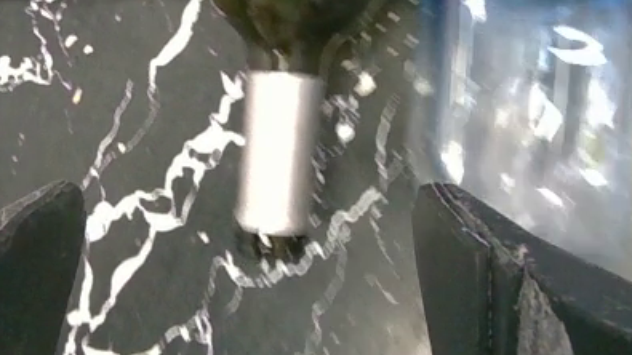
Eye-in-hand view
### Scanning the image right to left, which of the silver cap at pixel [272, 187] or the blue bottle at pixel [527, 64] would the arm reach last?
the silver cap

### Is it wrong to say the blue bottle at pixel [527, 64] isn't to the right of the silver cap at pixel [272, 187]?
yes

